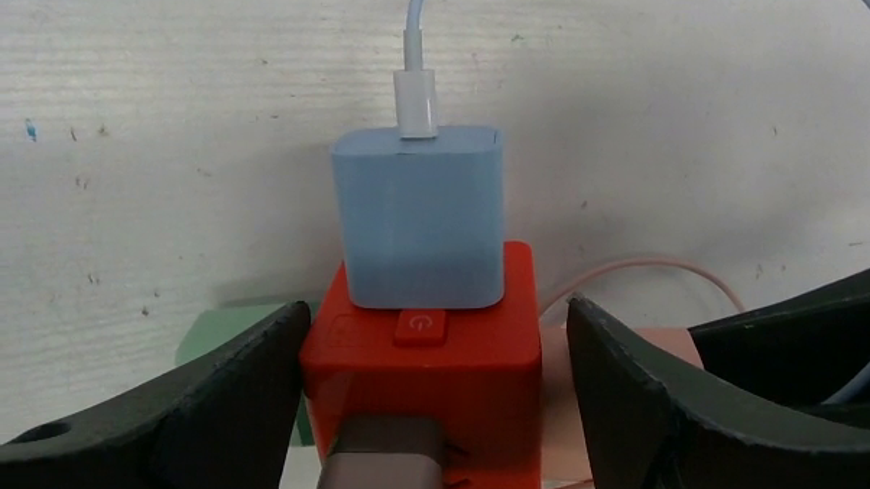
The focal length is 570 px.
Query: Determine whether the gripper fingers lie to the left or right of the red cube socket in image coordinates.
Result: left
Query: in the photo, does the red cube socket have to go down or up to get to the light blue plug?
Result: up
